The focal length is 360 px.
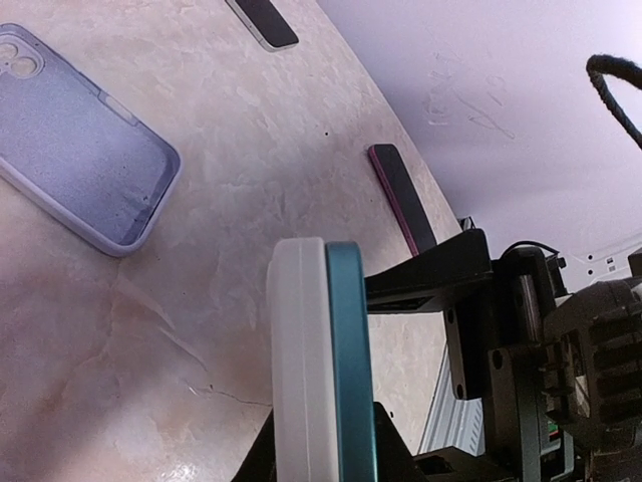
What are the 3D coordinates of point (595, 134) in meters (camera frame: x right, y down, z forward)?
(0.478, -0.188, 0.471)

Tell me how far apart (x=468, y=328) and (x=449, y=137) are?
0.521 meters

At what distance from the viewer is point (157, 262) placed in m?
0.169

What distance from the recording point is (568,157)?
516 millimetres

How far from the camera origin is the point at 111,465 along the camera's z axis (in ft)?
0.371

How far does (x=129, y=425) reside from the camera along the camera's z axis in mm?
128

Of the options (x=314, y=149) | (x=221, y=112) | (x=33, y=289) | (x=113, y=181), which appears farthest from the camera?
(x=314, y=149)

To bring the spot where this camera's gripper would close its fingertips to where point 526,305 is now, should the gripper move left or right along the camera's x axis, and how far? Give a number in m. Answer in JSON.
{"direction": "right", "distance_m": 0.076}

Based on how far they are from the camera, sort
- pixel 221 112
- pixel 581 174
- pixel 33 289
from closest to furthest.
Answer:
pixel 33 289 → pixel 221 112 → pixel 581 174

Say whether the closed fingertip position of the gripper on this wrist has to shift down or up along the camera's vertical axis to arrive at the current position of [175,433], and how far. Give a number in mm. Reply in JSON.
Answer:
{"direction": "down", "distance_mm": 41}

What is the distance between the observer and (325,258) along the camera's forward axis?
74mm

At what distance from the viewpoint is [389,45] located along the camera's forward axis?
0.546 meters

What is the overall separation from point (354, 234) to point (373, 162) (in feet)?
0.380

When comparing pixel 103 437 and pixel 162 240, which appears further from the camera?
pixel 162 240

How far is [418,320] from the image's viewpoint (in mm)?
353

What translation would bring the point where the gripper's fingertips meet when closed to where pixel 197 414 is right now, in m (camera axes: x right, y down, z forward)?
(-0.063, 0.035, 0.060)

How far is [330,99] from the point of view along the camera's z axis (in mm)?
377

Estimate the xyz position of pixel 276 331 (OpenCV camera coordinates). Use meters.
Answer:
(-0.009, 0.017, 0.067)

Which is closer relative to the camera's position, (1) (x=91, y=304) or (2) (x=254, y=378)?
(1) (x=91, y=304)

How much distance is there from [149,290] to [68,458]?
0.298 feet

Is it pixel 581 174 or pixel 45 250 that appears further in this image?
pixel 581 174

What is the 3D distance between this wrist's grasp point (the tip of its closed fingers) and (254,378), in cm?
10.5

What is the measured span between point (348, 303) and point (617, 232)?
74.2cm

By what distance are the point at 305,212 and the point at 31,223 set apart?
0.636ft

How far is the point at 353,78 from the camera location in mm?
458

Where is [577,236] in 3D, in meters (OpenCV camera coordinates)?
(0.505, -0.010, 0.576)

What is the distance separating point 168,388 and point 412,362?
238 millimetres
